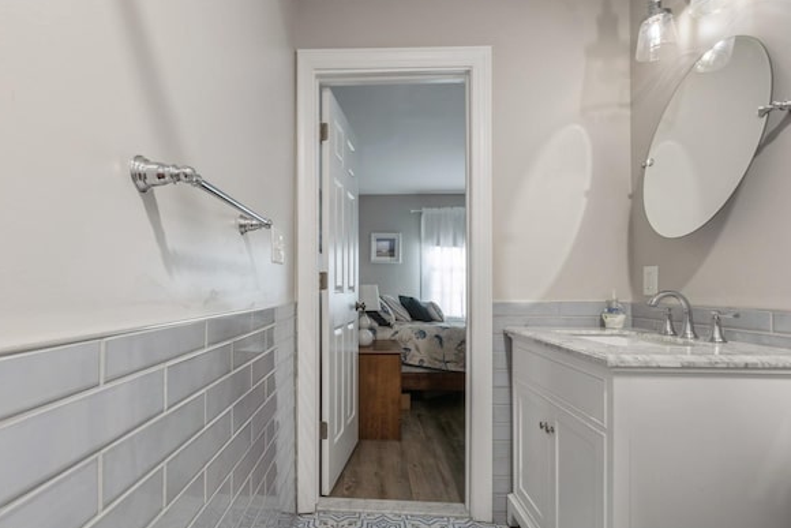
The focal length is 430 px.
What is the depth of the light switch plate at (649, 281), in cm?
179.2
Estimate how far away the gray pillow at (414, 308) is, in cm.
495.7
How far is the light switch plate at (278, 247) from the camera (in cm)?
158.5
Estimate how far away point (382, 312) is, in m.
4.28
